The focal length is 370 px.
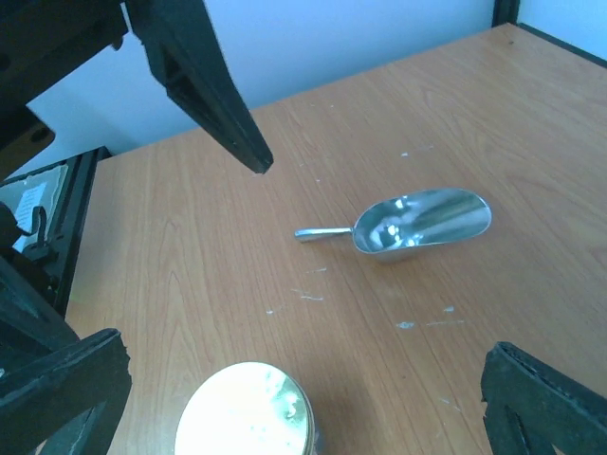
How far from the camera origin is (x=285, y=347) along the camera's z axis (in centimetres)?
31.6

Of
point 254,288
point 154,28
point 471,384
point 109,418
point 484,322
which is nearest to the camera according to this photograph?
point 109,418

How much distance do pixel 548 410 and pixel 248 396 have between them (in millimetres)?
191

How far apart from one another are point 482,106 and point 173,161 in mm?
429

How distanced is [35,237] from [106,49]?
11.28 inches

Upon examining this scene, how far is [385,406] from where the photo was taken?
269 mm

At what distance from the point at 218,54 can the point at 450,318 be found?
0.264 m

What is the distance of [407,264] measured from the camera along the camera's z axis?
34.3 cm

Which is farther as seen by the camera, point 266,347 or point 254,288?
point 254,288

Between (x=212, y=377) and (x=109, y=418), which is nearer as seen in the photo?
(x=109, y=418)

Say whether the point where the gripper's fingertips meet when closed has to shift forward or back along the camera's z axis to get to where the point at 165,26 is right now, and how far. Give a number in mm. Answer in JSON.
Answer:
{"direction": "forward", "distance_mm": 28}

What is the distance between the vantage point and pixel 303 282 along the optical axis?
35.5cm

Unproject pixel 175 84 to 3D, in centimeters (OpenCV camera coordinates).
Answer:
(-5.6, -6.2, 16.0)

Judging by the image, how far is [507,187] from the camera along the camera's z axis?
0.377 m

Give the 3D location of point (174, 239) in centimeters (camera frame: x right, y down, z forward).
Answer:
(-15.1, 1.5, 43.3)

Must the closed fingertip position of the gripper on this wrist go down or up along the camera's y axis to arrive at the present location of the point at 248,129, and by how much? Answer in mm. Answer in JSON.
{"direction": "up", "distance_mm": 71}

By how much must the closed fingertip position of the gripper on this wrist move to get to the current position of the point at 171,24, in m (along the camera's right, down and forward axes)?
(-0.045, -0.101, 0.027)

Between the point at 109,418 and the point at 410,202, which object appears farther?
the point at 410,202

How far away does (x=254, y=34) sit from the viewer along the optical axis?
571 millimetres

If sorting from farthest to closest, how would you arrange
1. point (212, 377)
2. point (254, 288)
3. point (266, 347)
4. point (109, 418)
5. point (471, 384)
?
point (254, 288) > point (266, 347) > point (471, 384) > point (212, 377) > point (109, 418)

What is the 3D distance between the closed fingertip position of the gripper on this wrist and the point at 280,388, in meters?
0.149

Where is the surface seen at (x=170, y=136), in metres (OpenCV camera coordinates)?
(-0.236, -0.158, 0.652)

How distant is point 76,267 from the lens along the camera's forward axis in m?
0.438

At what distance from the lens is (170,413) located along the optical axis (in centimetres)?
30.0

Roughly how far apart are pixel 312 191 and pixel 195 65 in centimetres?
31.2

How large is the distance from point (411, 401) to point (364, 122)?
0.356 meters

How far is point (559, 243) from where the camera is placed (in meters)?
0.323
